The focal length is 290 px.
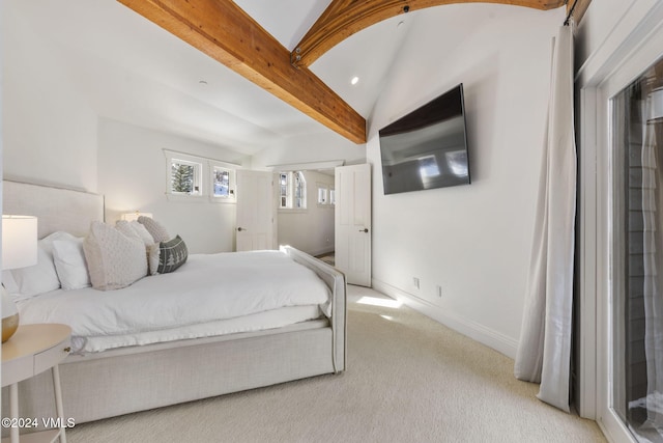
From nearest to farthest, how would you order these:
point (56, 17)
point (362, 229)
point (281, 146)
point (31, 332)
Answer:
point (31, 332) → point (56, 17) → point (362, 229) → point (281, 146)

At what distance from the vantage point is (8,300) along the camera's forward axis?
1239 millimetres

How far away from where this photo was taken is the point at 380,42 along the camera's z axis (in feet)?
10.7

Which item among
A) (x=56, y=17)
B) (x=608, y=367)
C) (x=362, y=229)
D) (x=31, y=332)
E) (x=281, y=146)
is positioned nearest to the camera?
(x=31, y=332)

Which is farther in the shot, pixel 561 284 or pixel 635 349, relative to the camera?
pixel 561 284

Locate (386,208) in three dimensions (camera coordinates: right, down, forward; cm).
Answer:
(77, -19, 399)

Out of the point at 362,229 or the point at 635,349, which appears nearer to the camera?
the point at 635,349

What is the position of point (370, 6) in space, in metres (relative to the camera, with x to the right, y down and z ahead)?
(0.30, -1.66, 2.21)

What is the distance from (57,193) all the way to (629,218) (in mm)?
3791

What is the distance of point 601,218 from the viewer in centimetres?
159

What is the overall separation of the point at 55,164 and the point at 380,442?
320 centimetres

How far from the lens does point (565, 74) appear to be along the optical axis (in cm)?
168

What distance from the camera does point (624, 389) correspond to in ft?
4.85

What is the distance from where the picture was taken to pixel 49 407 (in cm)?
147

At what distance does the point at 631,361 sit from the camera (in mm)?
1450

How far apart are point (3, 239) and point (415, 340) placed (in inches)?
107

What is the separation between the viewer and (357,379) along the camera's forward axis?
1.96m

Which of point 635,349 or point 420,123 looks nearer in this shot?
point 635,349

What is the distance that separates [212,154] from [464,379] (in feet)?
16.0

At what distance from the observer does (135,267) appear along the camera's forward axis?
72.7 inches

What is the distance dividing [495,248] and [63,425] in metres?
2.96

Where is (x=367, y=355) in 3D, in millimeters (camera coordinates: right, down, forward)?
(283, 1058, 2268)

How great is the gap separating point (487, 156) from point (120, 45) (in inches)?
137
